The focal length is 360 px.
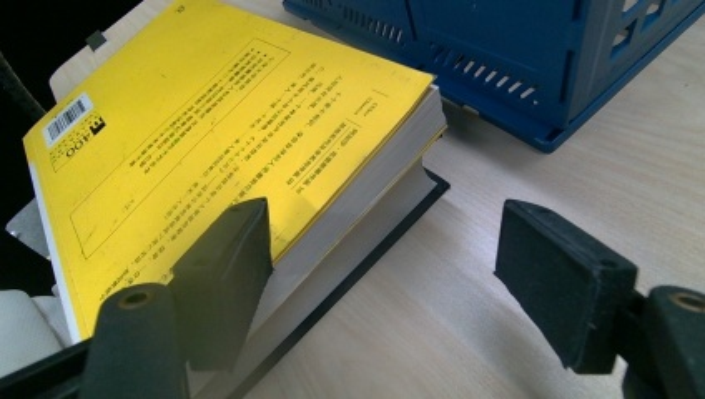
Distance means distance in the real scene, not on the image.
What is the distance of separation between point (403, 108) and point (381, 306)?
0.257ft

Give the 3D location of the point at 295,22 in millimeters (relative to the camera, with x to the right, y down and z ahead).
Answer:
(-45, -140, 286)

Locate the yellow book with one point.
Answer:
[208, 142]

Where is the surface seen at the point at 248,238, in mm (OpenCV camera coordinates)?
(-22, 8, 77)

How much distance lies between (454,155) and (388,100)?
0.206 feet

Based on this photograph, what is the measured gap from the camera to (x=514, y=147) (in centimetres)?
16.2

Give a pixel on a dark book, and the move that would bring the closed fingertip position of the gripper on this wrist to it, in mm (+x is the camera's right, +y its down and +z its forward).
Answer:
(416, 195), offset (20, -8, 47)

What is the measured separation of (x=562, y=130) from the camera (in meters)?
0.150

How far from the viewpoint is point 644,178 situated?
136 mm

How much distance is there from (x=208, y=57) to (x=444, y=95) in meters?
0.124

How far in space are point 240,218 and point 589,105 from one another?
15.1 cm

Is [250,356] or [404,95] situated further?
[250,356]

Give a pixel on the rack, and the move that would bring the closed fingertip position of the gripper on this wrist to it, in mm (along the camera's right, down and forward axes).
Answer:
[516,57], offset (55, -62, 28)

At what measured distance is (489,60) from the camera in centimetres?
15.4

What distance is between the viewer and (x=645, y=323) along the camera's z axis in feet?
0.198

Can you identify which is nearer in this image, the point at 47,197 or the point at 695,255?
the point at 695,255

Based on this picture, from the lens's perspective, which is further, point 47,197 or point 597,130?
point 47,197

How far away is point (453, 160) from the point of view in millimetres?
169

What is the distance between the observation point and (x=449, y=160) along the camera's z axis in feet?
0.558

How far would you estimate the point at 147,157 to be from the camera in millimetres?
161
